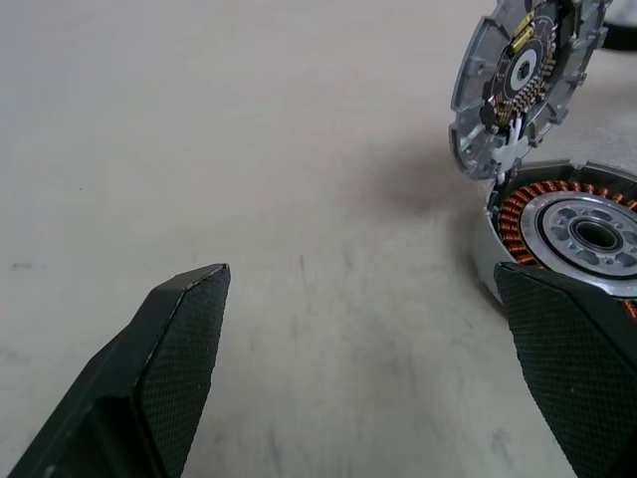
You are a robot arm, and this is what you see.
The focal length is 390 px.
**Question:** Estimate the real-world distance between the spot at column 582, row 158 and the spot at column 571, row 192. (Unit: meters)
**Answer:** 0.064 m

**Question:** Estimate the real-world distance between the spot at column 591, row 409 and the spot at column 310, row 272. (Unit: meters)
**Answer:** 0.125 m

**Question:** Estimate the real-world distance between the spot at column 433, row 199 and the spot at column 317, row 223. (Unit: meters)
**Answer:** 0.066 m

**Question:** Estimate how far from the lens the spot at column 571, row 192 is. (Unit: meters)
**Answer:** 0.183 m

